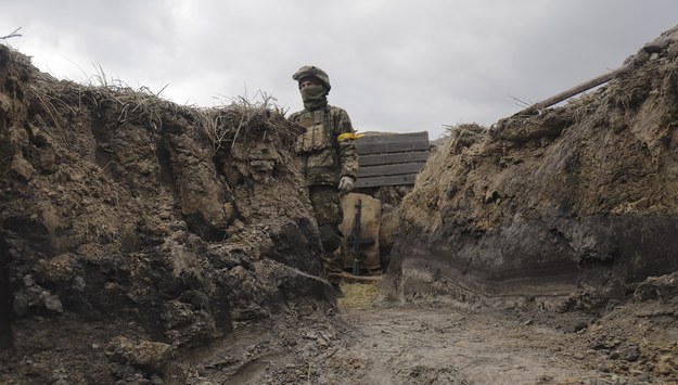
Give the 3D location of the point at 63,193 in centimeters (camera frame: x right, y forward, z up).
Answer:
(-153, 342, -1)

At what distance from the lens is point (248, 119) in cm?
507

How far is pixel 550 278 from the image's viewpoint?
5.25 meters

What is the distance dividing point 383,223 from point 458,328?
23.5 feet

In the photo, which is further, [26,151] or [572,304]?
[572,304]

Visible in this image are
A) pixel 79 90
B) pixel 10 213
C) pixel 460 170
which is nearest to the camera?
pixel 10 213

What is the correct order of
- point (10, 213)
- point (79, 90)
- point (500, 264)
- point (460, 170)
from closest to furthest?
point (10, 213), point (79, 90), point (500, 264), point (460, 170)

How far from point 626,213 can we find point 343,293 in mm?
5244

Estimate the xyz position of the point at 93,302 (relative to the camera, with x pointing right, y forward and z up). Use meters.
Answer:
(-1.30, 3.28, -0.58)

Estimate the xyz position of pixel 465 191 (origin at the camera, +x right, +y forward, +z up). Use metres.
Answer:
(1.52, 7.39, 0.01)

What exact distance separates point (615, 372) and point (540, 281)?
197cm

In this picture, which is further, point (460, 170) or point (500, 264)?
point (460, 170)

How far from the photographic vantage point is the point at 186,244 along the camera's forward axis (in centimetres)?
395

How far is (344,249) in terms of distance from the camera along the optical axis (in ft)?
39.9

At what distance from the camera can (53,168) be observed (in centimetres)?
349

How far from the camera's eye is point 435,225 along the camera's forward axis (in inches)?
315

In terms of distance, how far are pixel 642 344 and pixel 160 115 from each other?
3.55 m

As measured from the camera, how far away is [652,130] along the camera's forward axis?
14.5 feet

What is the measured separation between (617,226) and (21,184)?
3.94 m

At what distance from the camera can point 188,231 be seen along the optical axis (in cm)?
417

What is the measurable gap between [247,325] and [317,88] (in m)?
3.89

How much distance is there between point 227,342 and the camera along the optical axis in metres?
3.84

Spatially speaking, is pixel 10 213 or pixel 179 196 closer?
pixel 10 213
